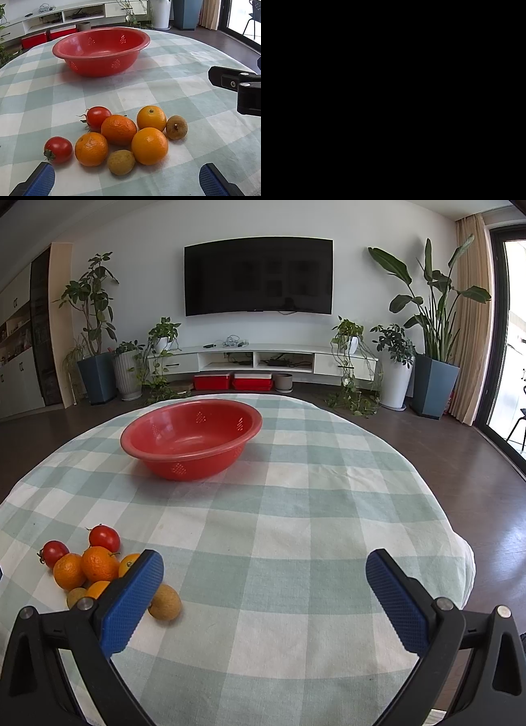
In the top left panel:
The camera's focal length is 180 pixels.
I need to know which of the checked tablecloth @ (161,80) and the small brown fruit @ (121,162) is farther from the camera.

the checked tablecloth

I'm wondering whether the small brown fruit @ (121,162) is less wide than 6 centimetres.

yep

